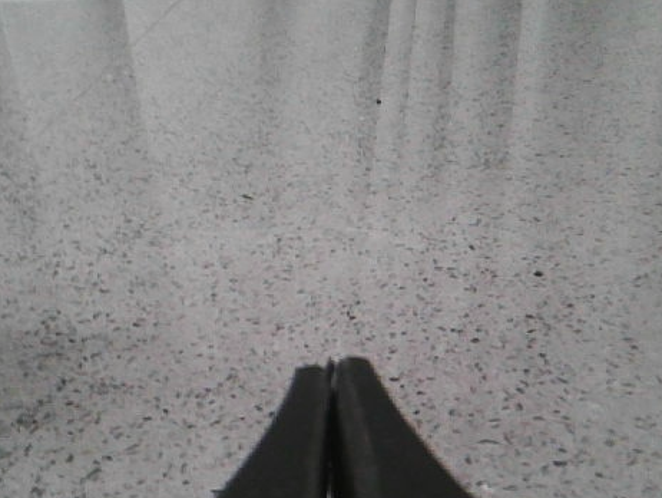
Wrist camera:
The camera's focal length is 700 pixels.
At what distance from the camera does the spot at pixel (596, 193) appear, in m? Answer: 0.295 metres
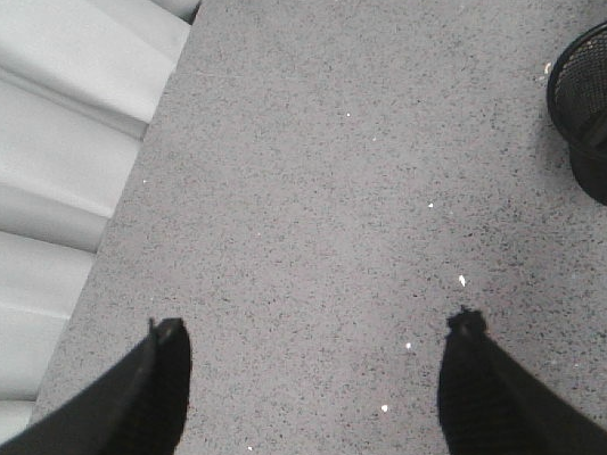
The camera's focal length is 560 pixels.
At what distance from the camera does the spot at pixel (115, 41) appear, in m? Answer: 0.560 metres
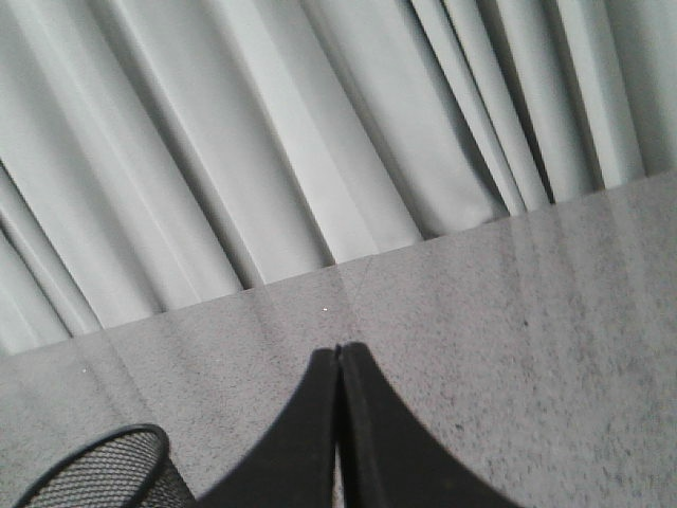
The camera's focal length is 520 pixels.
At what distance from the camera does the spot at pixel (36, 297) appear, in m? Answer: 0.869 metres
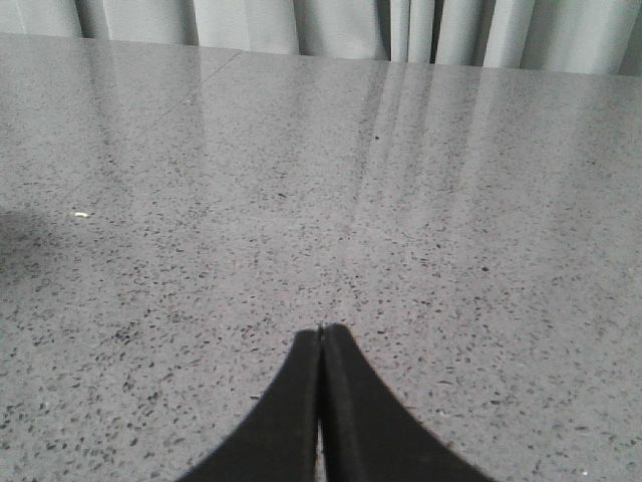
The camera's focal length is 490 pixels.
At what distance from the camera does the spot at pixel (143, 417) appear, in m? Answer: 0.170 metres
